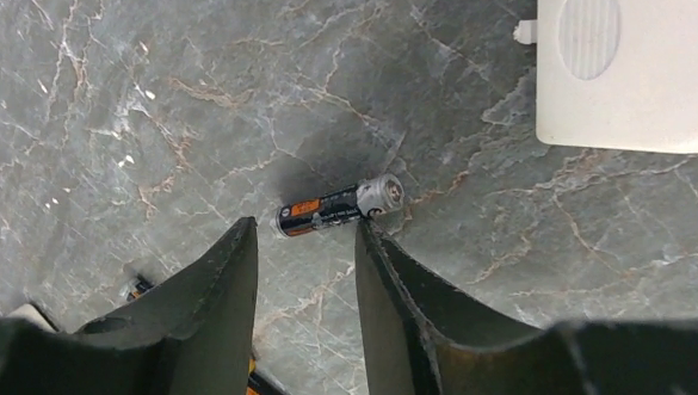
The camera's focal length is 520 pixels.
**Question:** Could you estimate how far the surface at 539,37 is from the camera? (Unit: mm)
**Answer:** 106

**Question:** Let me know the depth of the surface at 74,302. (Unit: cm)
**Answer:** 25.1

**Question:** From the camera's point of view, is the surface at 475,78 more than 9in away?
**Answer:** no

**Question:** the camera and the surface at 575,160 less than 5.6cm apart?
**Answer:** no

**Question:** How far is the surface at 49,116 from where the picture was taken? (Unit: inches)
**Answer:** 7.4

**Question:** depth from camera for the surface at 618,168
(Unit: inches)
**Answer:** 4.6

